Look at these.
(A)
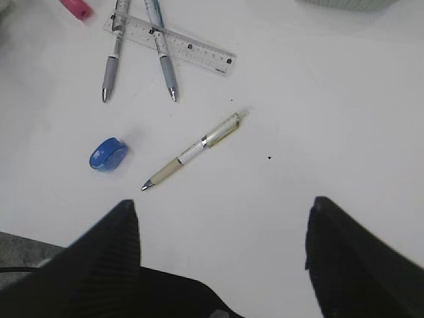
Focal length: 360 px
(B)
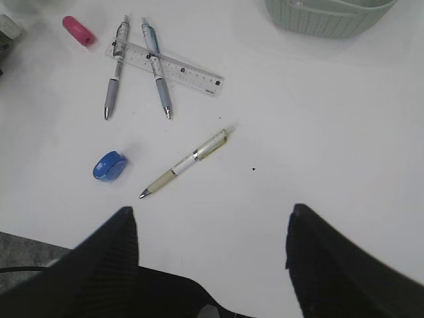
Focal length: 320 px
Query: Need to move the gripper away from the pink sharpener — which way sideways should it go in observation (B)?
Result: Right
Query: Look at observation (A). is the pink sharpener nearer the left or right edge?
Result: Left
